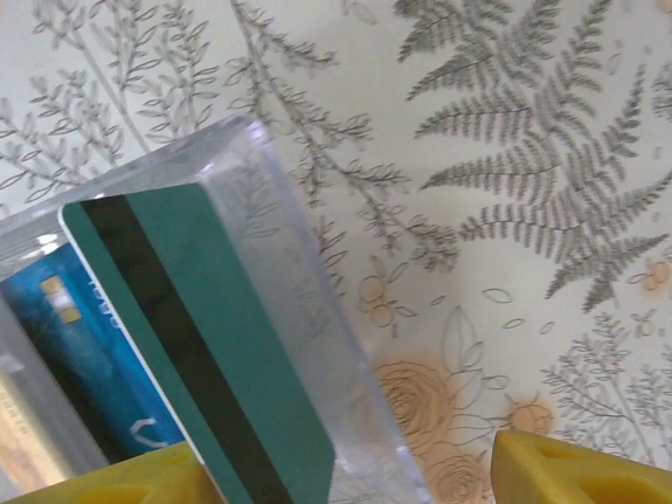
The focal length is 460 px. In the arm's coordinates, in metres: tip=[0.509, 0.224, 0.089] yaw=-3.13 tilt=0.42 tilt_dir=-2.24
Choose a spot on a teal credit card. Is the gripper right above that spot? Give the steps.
Teal credit card: at (274, 494)
Going straight down, the gripper lands at: (308, 360)
Gap right in the image: about -0.018 m
Gap up in the image: about -0.005 m
Image right, in the arm's axes = (cos(yaw), sin(yaw)) = (cos(-3.13), sin(-3.13)) = (-1.000, -0.012)
Image up, in the arm's axes = (-sin(yaw), cos(yaw)) = (0.012, -1.000)
Move = gap right * image right + gap up * image up = -0.018 * (-1.000, -0.012) + (-0.005) * (0.012, -1.000) = (0.018, 0.005) m
New position = tip + move = (0.509, 0.224) + (0.018, 0.005) = (0.527, 0.229) m
Distance to move = sqrt(0.018^2 + 0.005^2) = 0.019 m
Lined up (within 0.02 m)? 0.019 < 0.02, so yes
